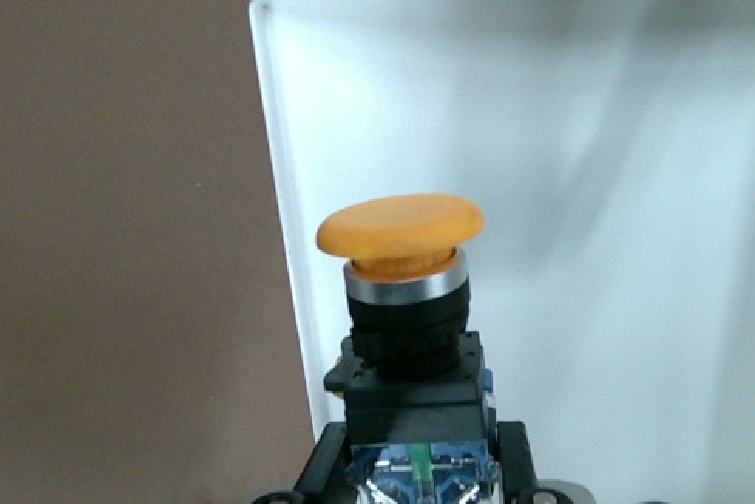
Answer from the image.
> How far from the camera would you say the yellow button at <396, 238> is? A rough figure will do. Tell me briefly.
About 5 inches.
